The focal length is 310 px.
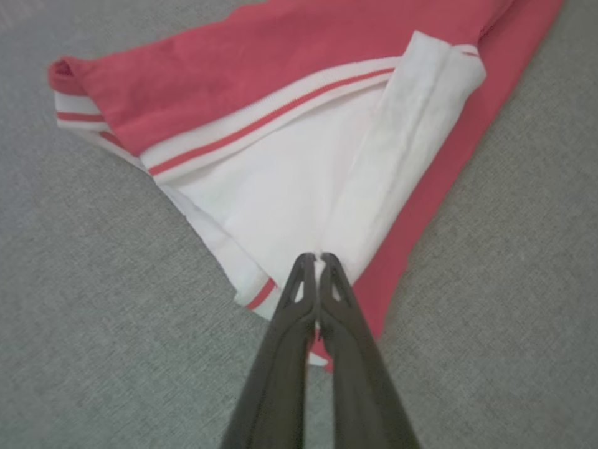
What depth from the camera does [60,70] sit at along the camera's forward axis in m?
0.134

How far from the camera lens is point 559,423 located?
129 millimetres

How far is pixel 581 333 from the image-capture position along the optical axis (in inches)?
5.46

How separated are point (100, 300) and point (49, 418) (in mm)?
52

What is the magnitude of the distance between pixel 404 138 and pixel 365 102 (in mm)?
34

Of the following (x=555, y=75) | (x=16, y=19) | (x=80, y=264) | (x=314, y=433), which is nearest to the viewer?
(x=314, y=433)

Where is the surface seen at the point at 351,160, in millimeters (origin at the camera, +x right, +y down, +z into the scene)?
(23, -28, 134)

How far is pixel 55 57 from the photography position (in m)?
0.189

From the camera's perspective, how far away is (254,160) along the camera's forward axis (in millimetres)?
140

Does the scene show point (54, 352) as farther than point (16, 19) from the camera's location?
No

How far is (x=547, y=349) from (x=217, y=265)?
164 mm

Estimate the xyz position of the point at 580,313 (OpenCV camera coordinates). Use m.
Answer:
(0.143, 0.045, 0.141)

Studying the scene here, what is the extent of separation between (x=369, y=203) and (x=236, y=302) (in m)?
0.073

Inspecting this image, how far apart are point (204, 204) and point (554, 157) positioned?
0.189 metres

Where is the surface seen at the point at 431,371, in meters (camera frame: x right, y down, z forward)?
(0.060, 0.066, 0.131)

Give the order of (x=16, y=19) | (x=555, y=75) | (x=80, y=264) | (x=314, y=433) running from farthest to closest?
(x=16, y=19) → (x=555, y=75) → (x=80, y=264) → (x=314, y=433)

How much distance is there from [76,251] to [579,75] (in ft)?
0.987

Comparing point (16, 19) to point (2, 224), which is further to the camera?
point (16, 19)

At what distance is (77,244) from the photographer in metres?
0.147

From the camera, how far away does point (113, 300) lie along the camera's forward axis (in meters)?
0.138

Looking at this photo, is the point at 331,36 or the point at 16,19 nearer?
the point at 331,36

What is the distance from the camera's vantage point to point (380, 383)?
0.192 feet

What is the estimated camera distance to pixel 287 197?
5.24 inches
